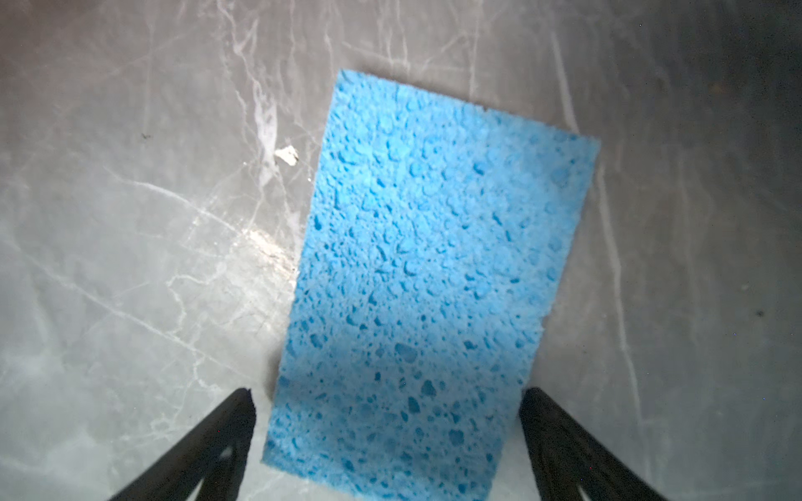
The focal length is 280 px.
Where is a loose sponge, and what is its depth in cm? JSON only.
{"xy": [417, 278], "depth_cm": 8.2}
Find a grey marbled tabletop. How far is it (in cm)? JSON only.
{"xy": [130, 260], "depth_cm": 10.5}
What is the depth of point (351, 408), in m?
0.089
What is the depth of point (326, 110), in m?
0.094
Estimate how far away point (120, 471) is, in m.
0.116
